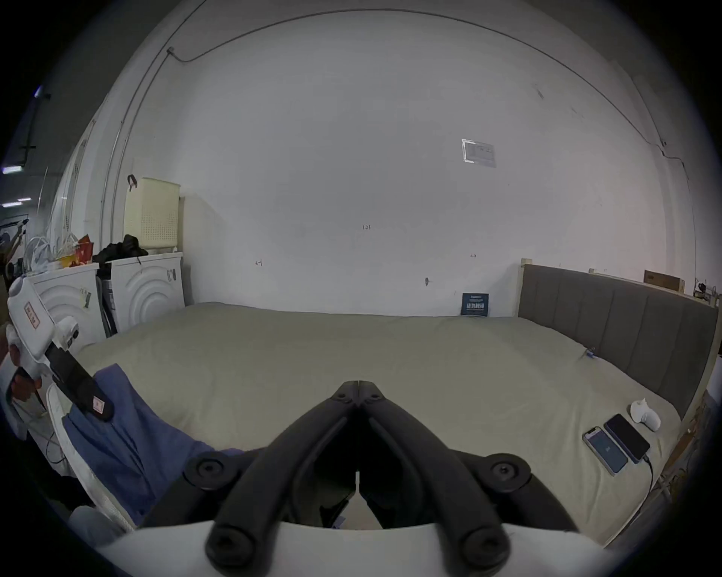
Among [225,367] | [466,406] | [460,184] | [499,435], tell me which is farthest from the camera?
[460,184]

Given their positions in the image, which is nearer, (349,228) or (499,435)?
(499,435)

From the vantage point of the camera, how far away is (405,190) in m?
1.058

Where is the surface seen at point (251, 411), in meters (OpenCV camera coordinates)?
(-0.227, 0.255, 0.358)

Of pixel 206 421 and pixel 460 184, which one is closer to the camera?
pixel 206 421

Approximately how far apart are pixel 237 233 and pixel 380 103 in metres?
1.185

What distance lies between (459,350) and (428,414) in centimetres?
35.5

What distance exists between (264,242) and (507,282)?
4.816 ft

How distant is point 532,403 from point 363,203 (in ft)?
3.632

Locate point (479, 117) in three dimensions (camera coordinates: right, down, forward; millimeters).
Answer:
(754, -1100, 930)

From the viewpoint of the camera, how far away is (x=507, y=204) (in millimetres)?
1020

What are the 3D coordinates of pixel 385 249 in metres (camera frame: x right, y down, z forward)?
(0.127, -0.211, 1.116)

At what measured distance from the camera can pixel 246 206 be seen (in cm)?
112.1

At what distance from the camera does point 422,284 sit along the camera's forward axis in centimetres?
113.2

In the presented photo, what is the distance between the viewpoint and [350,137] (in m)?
1.020

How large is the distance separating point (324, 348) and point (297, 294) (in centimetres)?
57.2

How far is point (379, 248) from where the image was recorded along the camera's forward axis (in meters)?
1.117

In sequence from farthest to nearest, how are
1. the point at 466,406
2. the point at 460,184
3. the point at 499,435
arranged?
the point at 460,184 → the point at 466,406 → the point at 499,435

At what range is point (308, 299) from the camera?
46.61 inches

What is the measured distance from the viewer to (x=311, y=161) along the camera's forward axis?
1.057 m

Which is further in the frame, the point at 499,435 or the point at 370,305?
the point at 370,305

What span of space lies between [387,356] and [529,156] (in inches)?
60.47

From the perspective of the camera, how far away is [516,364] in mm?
526
